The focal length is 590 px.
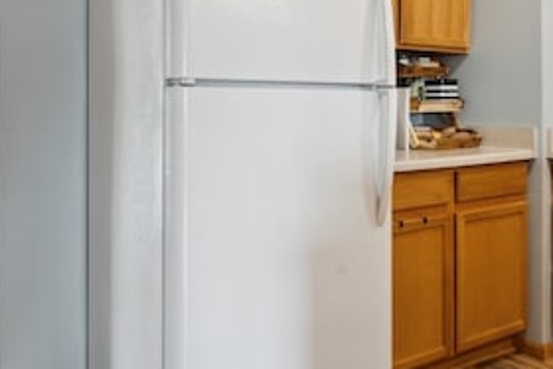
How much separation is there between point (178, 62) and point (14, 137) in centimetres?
88

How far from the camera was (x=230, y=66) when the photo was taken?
1.52 meters

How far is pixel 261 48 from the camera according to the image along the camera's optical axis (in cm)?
157

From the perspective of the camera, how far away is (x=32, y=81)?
2.03 m

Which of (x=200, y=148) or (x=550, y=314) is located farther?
(x=550, y=314)

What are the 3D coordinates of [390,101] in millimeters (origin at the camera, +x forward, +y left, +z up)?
(1804, -349, 259)

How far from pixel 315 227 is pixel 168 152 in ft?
1.63

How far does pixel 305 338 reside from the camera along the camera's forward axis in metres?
1.74

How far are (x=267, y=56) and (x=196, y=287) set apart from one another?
639mm

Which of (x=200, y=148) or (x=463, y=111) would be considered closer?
(x=200, y=148)

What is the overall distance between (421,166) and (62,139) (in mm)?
1320

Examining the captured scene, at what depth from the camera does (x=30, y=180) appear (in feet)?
6.78

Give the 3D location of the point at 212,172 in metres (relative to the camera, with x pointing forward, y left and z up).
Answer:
(1.53, 0.17, 0.03)

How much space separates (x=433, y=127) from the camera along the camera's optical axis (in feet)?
9.80

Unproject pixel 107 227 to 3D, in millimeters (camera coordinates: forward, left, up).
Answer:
(1946, 557, -138)

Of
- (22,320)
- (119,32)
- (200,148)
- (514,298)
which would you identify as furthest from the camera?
(514,298)

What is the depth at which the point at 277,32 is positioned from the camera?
1.59 metres

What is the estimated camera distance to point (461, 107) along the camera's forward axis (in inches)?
116

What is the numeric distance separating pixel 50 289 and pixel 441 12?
2.08 metres

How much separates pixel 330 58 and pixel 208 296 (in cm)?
75

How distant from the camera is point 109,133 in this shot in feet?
6.22

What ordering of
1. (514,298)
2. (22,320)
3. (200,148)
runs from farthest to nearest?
(514,298)
(22,320)
(200,148)

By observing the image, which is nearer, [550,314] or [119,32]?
[119,32]
